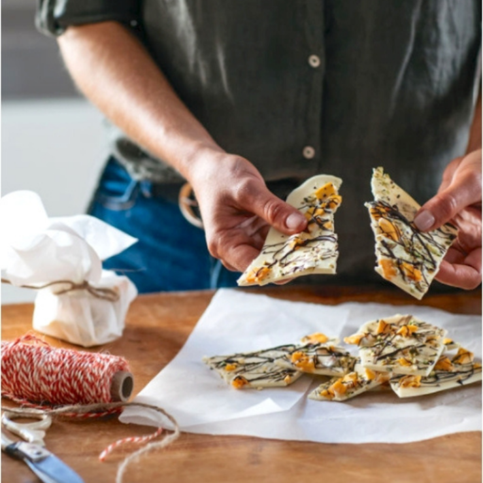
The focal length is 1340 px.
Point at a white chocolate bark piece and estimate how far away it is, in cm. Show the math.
Location: (404, 238)
Opposite edges: (374, 168), (427, 290)
Apparent size = sqrt((427 - 374)^2 + (290 - 168)^2) = 133 px
Actual size: about 11.5 cm
Distance from the camera = focal length * actual size / apparent size = 1340 * 11.5 / 133 = 115.9 cm
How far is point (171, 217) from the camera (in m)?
1.44
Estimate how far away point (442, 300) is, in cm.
136.8
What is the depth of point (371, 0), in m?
1.34
